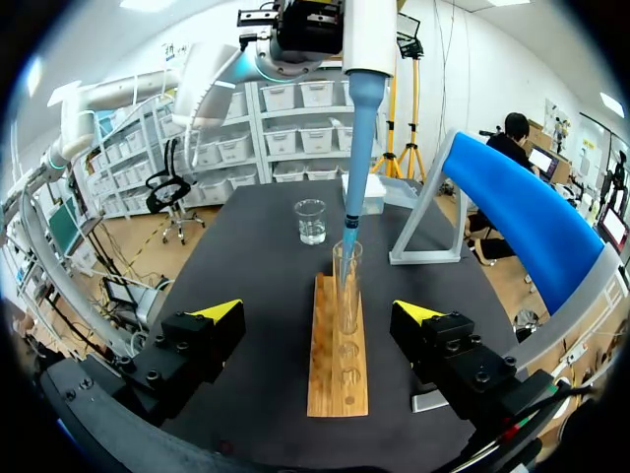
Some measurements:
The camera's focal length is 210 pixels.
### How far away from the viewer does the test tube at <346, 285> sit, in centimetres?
15.9 cm.

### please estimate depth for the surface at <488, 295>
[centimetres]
29.5 cm.

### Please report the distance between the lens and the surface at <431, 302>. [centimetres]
31.4 cm.

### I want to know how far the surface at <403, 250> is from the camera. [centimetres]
38.7 cm.

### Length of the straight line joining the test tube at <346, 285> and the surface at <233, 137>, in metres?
2.046 m.

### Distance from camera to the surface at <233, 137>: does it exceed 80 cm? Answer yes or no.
Yes.

